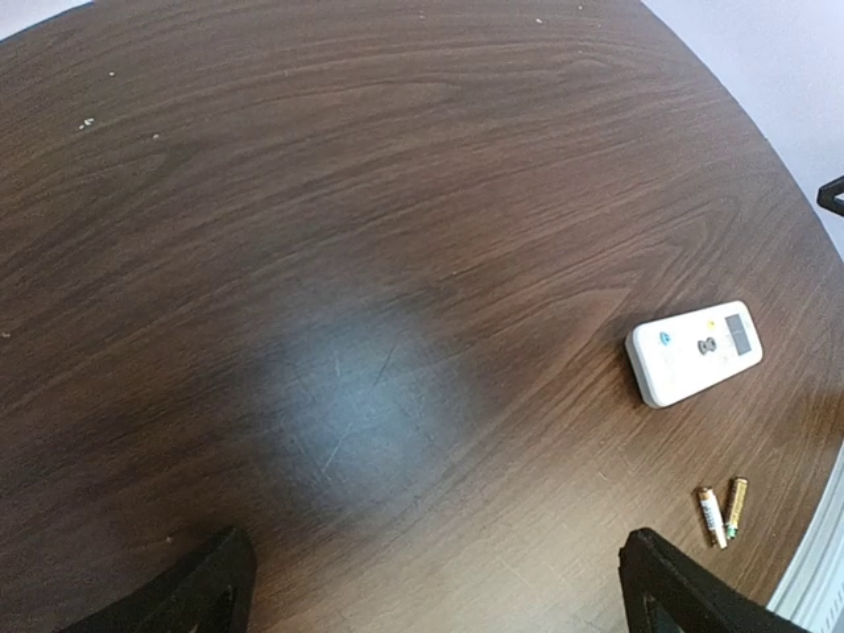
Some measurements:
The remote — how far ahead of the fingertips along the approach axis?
5.8 in.

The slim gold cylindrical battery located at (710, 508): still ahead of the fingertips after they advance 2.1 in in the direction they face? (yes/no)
Yes.

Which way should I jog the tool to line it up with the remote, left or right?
Right.

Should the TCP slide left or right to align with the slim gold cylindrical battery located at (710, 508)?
Right.

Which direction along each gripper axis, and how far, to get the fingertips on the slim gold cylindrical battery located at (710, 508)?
Right 6.8 in, down 4.3 in, forward 3.9 in.

